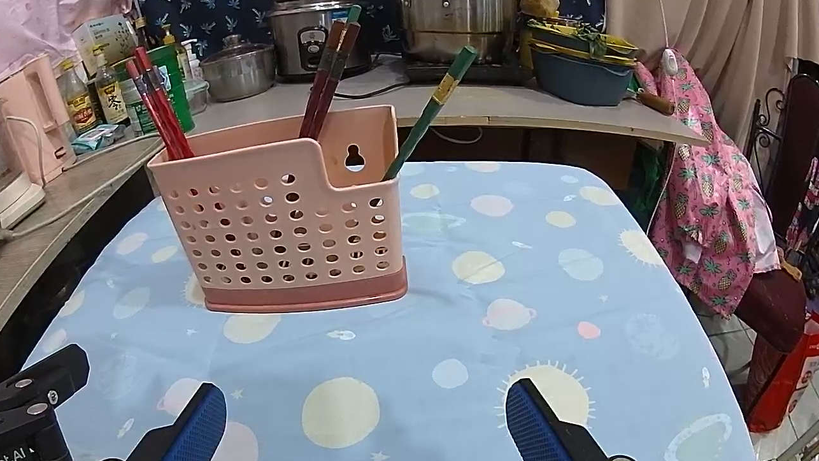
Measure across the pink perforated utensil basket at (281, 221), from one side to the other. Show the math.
Real size: about 15.9 cm
Edges: (269, 120), (294, 311)
Size in the image = sqrt((294 - 269)^2 + (311 - 120)^2) = 193 px
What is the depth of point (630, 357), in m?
0.25
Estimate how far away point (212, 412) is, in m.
0.10
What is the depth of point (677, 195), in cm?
66.7
